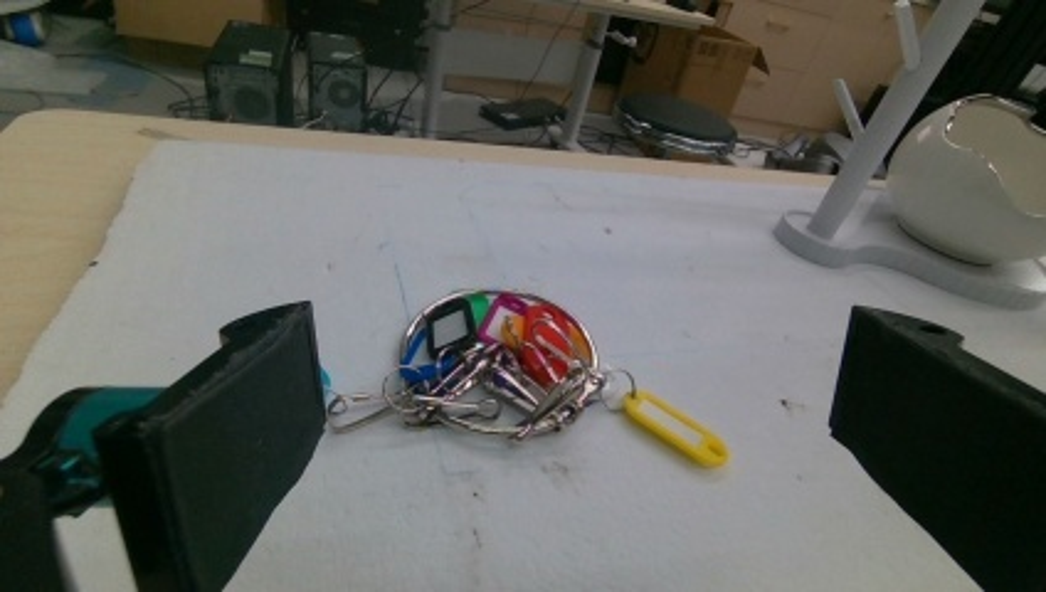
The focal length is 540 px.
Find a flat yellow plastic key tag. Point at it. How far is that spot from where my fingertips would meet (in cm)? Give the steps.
Where the fingertips would meet: at (568, 331), depth ≈ 11.4 cm
Flat yellow plastic key tag: at (674, 430), depth ≈ 22.7 cm
Ahead = object depth − fingertip depth = 22.7 − 11.4 = 11.3 cm
Right of the fingertips ≈ 5.4 cm
Down from the fingertips ≈ 4.9 cm
Straight-line distance = √(ahead² + right² + down²) = √(11.3² + 5.4² + 4.9²) = 13.4 cm
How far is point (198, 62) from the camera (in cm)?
207.3
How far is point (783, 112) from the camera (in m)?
2.83
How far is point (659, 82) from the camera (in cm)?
224.1
